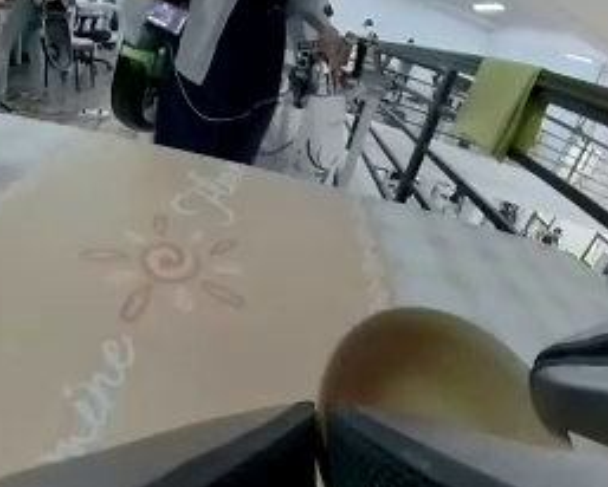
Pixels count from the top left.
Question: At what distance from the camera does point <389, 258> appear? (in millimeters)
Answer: Close to 313 mm.

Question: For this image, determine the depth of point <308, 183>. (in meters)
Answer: Maybe 0.409 m.

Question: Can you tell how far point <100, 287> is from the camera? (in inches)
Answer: Close to 7.7 in.

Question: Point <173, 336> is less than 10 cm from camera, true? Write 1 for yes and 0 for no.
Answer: 0

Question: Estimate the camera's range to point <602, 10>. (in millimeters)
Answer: Maybe 2964 mm.

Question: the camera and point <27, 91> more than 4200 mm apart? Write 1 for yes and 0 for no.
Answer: 0

